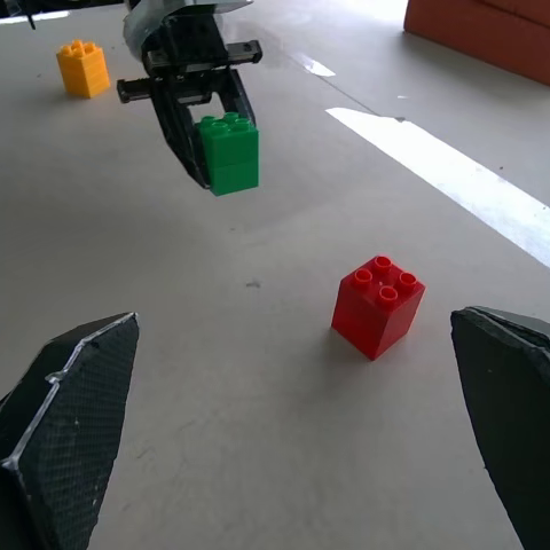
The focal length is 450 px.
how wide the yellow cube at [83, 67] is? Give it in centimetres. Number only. 4.3
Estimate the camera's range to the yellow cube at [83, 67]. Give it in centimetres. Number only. 40.8
